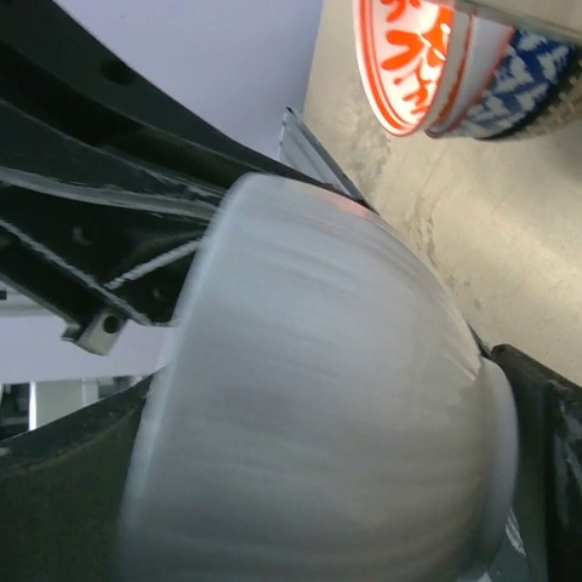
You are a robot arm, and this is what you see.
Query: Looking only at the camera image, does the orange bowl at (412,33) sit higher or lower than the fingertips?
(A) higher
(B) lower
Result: (A) higher
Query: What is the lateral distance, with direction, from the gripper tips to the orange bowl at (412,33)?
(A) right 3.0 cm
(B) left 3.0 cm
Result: (A) right 3.0 cm
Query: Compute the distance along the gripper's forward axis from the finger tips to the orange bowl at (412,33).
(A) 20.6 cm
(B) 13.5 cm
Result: (A) 20.6 cm
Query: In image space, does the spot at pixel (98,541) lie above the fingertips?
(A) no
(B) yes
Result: (A) no
